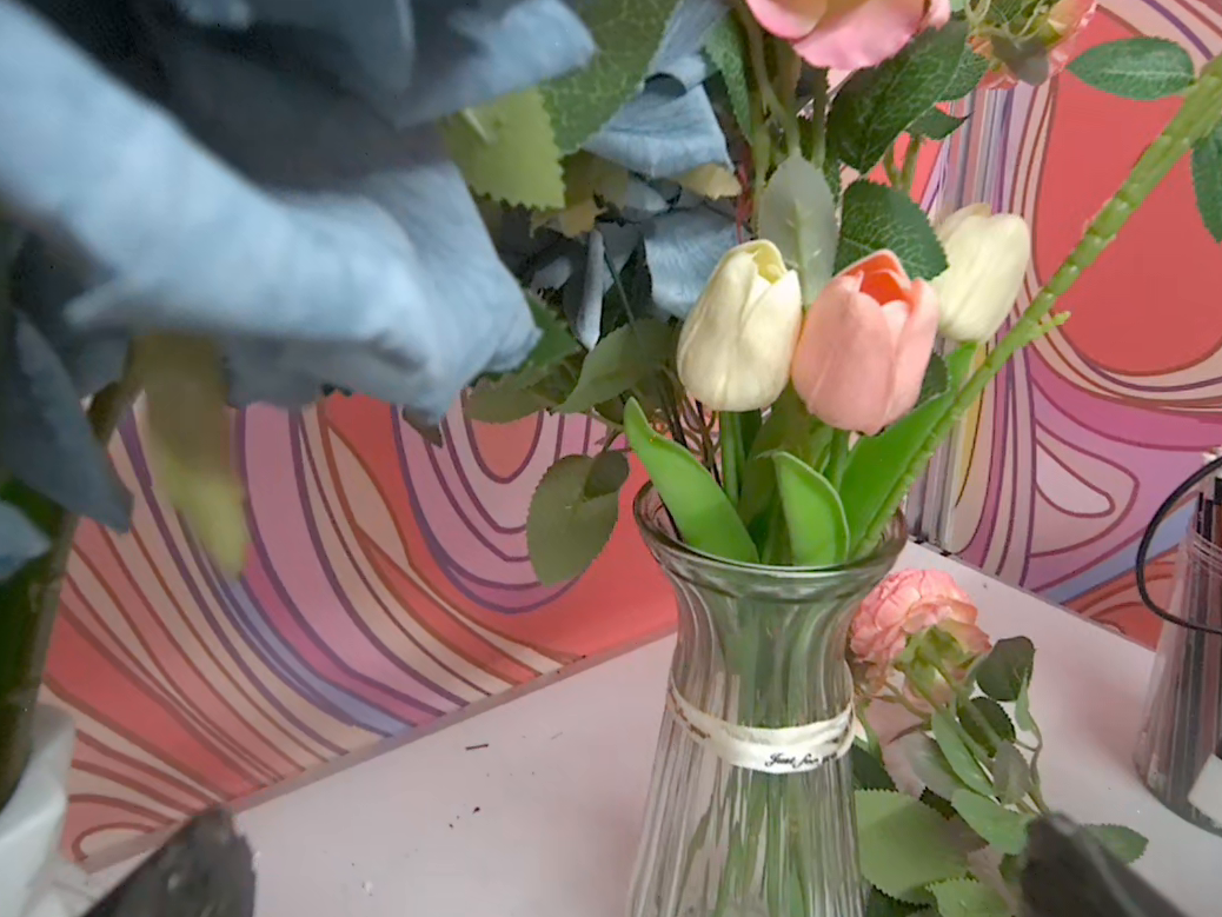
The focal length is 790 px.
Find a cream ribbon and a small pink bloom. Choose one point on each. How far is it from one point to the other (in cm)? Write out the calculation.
Cream ribbon: pixel (776, 751), depth ≈ 27.8 cm
Small pink bloom: pixel (870, 319), depth ≈ 18.9 cm
Offset in the image plane ≈ 13.3 cm
Depth offset = 27.8 - 18.9 = 8.9 cm
Total distance = √(offset in the image plane² + depth offset²) = √(13.3² + 8.9²) = 16.0 cm
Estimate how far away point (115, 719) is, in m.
0.431
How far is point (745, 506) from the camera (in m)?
0.254
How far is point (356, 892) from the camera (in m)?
0.392
